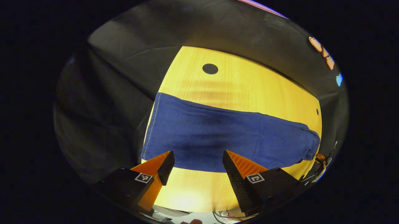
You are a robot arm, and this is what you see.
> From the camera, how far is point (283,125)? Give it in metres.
Approximately 0.243 m.
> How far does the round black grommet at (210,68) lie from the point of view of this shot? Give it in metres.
The round black grommet at (210,68) sits about 0.259 m away.
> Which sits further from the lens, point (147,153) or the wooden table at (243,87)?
Looks like the wooden table at (243,87).
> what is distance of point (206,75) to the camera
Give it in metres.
The depth is 0.250 m.
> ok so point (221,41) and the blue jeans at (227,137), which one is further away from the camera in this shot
point (221,41)
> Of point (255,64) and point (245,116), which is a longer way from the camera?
The farther one is point (255,64).
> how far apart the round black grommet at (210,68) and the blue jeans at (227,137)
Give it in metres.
0.214 m
